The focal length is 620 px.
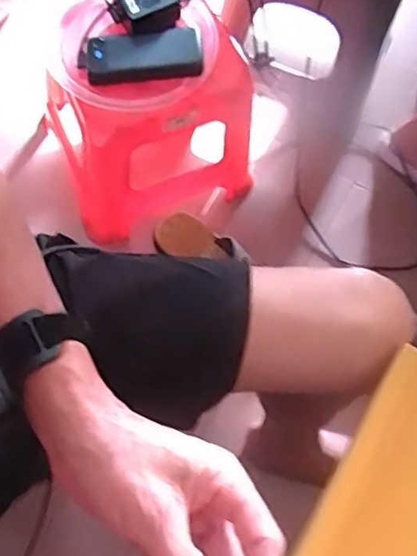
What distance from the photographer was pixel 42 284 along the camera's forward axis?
37.6 cm

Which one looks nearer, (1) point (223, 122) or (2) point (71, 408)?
(2) point (71, 408)

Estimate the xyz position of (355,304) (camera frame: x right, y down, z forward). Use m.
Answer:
(0.108, 0.019, 0.475)

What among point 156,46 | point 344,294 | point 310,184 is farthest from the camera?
point 310,184

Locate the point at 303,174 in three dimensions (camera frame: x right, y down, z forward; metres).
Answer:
(0.158, -0.173, 1.040)

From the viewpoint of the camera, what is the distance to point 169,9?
77.5cm

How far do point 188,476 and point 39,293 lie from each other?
0.137 metres

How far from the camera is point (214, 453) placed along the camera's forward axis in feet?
1.130

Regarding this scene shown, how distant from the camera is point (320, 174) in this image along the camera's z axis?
1023mm

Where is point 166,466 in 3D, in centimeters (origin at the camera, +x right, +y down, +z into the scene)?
(-2.2, 9.7, 32.6)

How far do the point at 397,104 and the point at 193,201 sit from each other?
479 mm

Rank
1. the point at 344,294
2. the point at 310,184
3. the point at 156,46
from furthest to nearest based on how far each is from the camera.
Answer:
the point at 310,184, the point at 156,46, the point at 344,294

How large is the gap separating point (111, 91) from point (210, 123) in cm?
14.5

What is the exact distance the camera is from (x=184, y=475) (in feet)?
1.079

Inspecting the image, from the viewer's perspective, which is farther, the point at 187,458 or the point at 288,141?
the point at 288,141

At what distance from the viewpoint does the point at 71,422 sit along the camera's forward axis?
1.093 ft

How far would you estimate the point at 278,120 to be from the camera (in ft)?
3.498

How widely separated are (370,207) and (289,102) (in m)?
0.227

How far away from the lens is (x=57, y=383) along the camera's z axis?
0.341 meters

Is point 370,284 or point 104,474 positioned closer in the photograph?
point 104,474

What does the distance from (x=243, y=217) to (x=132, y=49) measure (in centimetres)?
39.6

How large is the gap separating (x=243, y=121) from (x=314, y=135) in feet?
0.672

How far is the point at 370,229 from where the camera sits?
108.1cm
